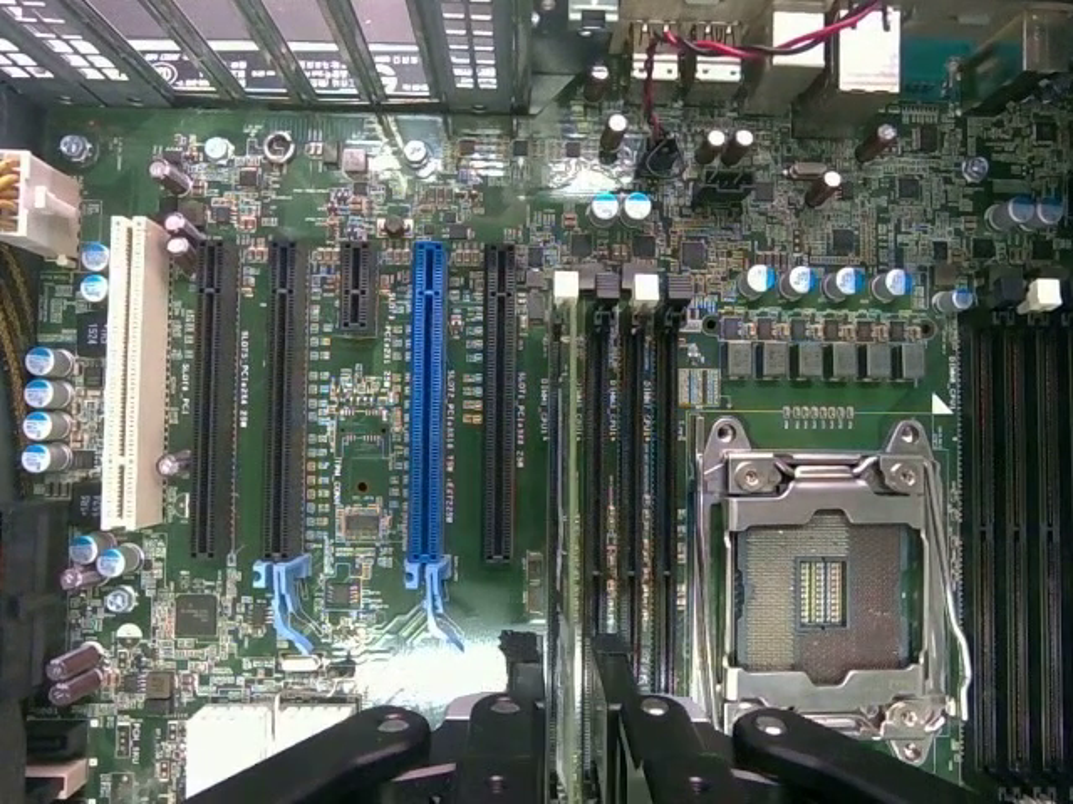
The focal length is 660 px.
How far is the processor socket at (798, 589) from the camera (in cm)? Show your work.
True span ≈ 7.9 cm
Opposite edges: (691, 587), (952, 592)
Span in the image = √((952 − 691)² + (592 − 587)²) = 261 px
Distance = focal length × true span / span in the image = 660 × 7.9 / 261 = 20.0 cm
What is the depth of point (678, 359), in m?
0.198
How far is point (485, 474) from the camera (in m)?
0.194
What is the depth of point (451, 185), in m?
0.198
